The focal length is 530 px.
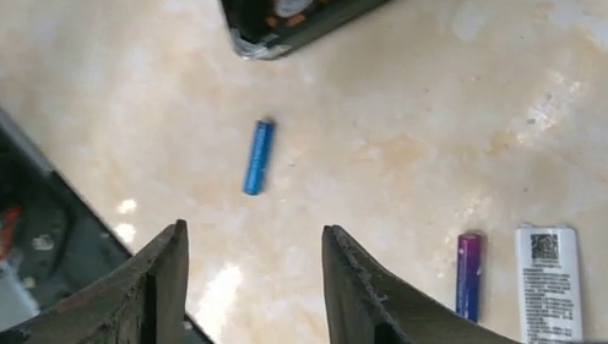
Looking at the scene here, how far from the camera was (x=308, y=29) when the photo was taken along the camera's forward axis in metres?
0.251

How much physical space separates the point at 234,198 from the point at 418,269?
120mm

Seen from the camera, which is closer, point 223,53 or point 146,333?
point 146,333

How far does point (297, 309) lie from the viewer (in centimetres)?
31.0

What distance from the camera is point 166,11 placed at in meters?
0.340

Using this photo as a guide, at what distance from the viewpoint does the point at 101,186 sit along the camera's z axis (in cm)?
39.5

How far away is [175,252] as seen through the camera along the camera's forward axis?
12.0 centimetres

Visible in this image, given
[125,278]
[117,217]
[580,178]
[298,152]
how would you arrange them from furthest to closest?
[117,217], [298,152], [580,178], [125,278]

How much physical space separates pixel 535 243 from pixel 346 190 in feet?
0.308

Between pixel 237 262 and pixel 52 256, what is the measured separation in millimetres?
190

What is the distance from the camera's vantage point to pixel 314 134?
0.291 metres

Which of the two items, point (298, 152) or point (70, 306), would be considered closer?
point (70, 306)

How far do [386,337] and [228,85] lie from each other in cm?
26.1

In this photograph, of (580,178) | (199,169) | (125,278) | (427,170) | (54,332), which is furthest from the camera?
(199,169)

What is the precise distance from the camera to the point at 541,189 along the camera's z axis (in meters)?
0.235

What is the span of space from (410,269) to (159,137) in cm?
18.8

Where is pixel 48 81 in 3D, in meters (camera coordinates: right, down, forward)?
(-0.209, -0.074, 0.417)

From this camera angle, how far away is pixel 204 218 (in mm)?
342

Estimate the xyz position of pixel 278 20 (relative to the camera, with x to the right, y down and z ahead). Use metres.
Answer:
(-0.013, -0.076, 0.262)

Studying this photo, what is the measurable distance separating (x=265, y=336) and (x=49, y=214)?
0.217 meters

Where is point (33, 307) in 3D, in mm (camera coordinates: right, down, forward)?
(-240, 121, 455)

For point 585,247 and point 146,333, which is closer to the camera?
point 146,333

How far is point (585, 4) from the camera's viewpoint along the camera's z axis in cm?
21.9
